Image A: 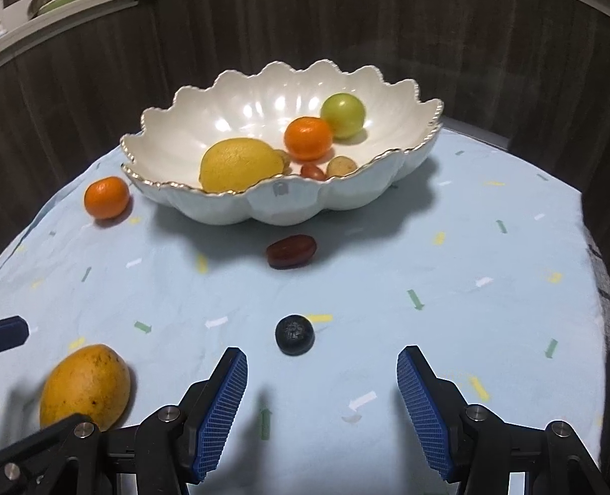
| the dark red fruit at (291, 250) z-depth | 198 millimeters |
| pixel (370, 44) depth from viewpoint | 483 millimeters |
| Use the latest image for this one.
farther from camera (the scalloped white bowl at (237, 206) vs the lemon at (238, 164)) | The lemon |
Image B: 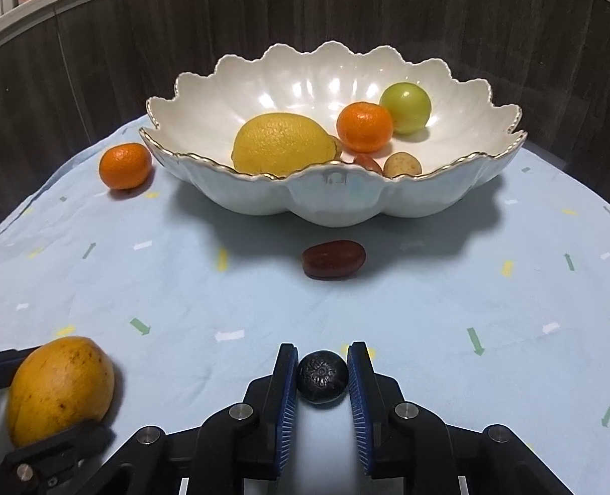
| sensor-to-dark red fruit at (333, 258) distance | 158 millimeters |
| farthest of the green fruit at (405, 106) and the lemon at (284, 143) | The green fruit |
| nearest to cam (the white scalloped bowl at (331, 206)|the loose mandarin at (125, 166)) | The white scalloped bowl |
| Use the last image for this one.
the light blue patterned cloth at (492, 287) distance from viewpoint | 152 millimeters |
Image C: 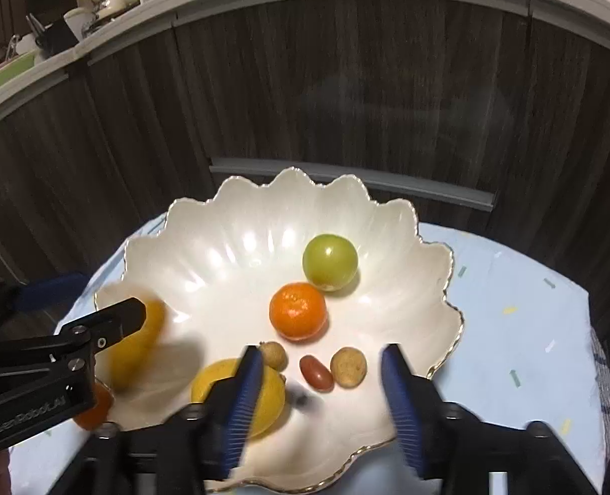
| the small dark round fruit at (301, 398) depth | 206 millimeters |
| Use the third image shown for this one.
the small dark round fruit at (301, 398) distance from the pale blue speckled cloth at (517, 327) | 196 millimeters |
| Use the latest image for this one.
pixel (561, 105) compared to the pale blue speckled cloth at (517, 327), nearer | The pale blue speckled cloth at (517, 327) |
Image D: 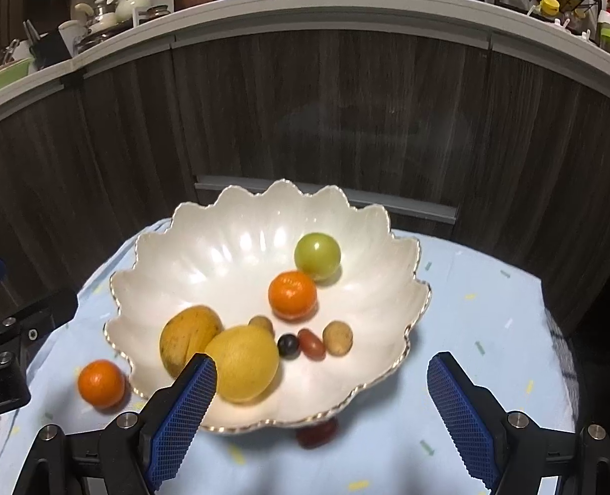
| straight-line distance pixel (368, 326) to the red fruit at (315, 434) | 109 millimeters |
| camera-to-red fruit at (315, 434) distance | 194 millimeters |
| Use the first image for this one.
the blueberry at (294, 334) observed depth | 158 millimeters |
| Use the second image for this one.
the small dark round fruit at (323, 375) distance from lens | 111 millimeters |
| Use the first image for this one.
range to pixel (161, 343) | 167 millimeters |
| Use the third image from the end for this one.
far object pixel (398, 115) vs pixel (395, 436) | Pixel (398, 115) |
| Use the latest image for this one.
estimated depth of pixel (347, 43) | 424 millimeters |
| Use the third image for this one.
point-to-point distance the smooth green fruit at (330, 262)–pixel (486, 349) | 152 millimeters |
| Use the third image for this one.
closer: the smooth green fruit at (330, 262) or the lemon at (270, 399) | The lemon |
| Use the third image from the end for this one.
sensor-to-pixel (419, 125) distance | 240 millimeters |
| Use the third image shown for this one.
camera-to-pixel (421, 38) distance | 338 millimeters |
